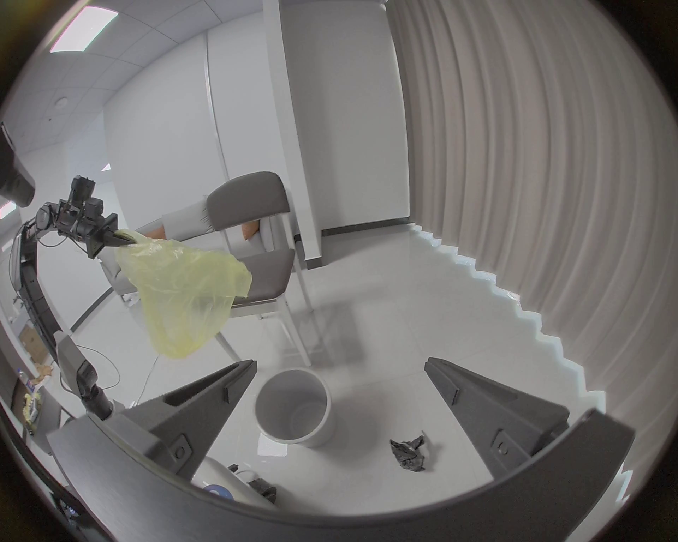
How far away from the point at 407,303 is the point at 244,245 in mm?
1218

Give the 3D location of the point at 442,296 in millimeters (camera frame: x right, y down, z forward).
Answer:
(630, 153, 1013)

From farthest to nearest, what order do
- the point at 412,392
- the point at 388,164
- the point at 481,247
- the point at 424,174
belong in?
the point at 388,164, the point at 424,174, the point at 481,247, the point at 412,392

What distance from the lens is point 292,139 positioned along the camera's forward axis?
3.470ft

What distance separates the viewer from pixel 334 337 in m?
0.893

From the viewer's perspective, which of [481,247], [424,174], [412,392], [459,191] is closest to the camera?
[412,392]

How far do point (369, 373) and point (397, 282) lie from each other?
2.197 feet

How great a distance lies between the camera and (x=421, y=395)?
1.885ft

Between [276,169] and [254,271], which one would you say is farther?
[276,169]

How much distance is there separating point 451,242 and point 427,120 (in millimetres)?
1113

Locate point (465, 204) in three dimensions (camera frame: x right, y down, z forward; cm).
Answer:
(91.4, -48.0, 111.5)

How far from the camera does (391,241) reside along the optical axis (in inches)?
70.19

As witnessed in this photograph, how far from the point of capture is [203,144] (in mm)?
1495

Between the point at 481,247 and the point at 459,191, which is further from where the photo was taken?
the point at 459,191

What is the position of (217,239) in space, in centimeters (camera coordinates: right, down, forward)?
(-104.9, -27.3, 139.5)

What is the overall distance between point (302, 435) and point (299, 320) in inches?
24.20

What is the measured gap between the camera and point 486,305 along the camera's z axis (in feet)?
2.851

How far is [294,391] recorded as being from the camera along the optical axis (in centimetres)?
56.0

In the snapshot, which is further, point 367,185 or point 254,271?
point 367,185

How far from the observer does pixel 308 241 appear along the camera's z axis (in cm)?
143.6

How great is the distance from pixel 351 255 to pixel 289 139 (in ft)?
3.476

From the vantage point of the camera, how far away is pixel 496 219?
884mm

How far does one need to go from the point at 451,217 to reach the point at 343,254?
1.001 m
